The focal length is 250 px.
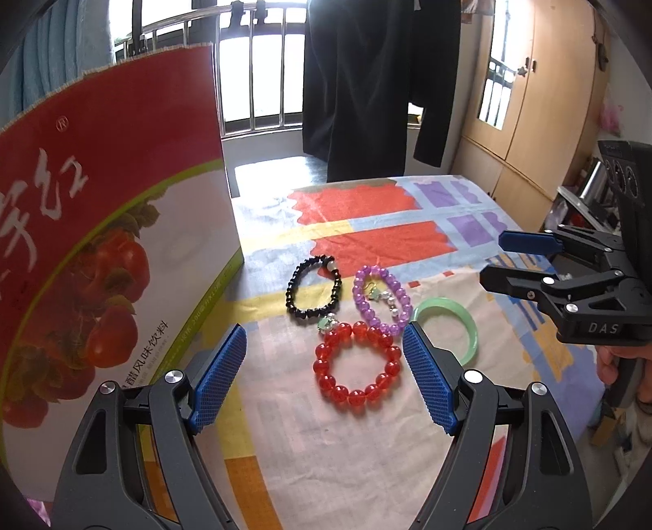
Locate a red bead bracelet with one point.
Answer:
(356, 364)

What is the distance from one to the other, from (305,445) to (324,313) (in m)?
0.116

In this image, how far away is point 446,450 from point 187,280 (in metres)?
0.248

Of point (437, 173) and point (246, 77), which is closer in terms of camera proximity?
point (246, 77)

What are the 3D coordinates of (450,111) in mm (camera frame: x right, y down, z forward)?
(378, -456, 568)

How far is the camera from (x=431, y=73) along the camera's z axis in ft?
1.602

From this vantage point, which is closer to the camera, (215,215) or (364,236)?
(215,215)

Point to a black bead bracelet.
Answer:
(313,292)

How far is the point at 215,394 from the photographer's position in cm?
7.8

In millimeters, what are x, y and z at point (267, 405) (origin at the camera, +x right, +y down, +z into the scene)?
(-42, 107, 169)

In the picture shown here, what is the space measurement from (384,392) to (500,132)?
139.5 cm

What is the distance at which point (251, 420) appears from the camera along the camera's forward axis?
16.0 centimetres

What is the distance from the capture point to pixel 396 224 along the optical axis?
1.042 ft

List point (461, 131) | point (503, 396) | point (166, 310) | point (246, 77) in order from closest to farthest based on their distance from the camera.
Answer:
point (503, 396) < point (166, 310) < point (246, 77) < point (461, 131)

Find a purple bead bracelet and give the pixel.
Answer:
[382, 300]

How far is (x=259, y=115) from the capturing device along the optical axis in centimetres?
91.0

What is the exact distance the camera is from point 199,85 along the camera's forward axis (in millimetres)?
113

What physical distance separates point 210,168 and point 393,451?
0.252m

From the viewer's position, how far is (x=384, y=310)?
0.760 feet

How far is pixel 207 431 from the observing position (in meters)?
0.148
